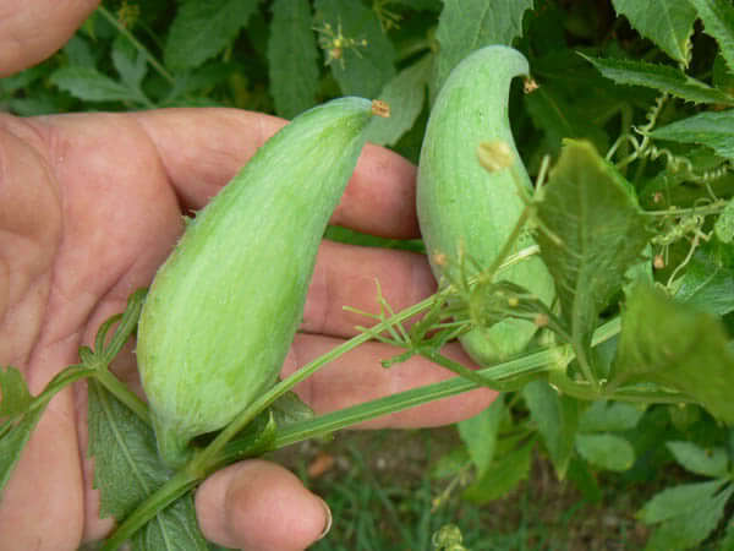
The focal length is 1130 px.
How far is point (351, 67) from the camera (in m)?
0.41
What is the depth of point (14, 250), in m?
0.36
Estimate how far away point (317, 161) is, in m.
0.34
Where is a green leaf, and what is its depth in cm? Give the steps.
Location: (587, 235)
Opposite edges: (585, 353), (587, 145)
Size in pixels = sqrt((587 - 585)^2 + (353 - 145)^2) = 208 px
Real size ≈ 4.9 cm
Depth = focal length * real size / size in pixels = 1130 * 4.9 / 208 = 26.6 cm
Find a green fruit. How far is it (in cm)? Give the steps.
Location: (244, 278)
Opposite edges: (159, 447), (343, 98)
Size in pixels = sqrt((343 - 159)^2 + (447 - 98)^2) = 395 px
Real size ≈ 11.8 cm
Depth = focal length * real size / size in pixels = 1130 * 11.8 / 395 = 33.8 cm
